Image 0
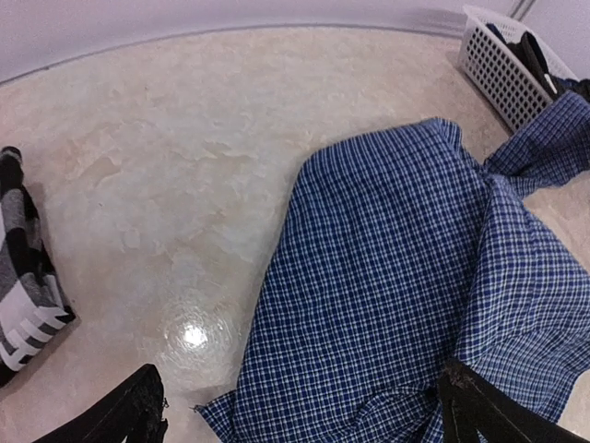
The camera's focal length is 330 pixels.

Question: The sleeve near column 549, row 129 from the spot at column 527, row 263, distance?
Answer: about 23.3 cm

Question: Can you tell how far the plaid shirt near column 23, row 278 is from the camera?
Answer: about 15.7 cm

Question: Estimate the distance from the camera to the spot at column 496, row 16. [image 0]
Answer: about 42.6 cm

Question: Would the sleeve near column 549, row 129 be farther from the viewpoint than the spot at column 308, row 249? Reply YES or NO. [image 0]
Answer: YES

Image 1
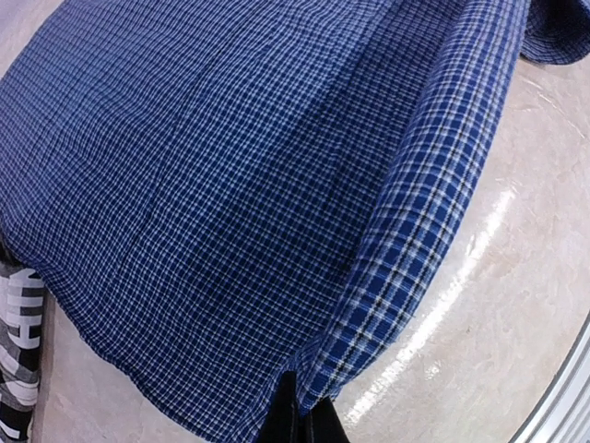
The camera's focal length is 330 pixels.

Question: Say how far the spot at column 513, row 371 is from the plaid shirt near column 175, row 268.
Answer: about 25.9 cm

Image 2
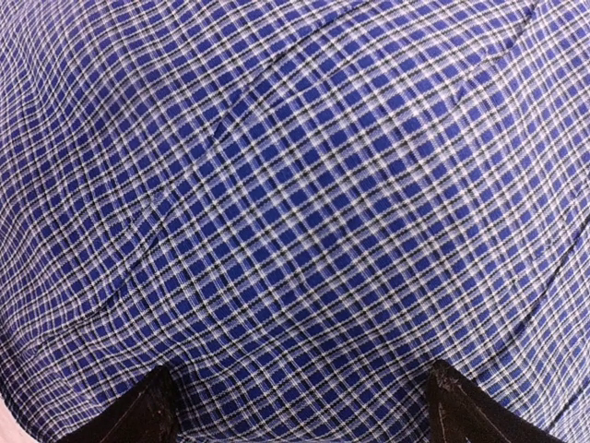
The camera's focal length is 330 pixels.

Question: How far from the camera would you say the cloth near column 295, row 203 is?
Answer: about 8.9 cm

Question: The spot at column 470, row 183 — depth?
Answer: about 8.5 cm

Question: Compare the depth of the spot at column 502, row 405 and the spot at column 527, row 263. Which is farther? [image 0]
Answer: the spot at column 527, row 263

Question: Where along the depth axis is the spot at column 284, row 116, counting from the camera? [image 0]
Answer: about 32.9 cm

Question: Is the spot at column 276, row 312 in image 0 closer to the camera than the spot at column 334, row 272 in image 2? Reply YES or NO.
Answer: NO

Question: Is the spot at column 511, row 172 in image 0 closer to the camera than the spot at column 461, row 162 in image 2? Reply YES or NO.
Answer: NO

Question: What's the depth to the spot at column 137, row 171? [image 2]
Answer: about 9.2 cm

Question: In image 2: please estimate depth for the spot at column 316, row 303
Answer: about 9.1 cm

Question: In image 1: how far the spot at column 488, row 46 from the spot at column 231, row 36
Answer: about 19.3 cm

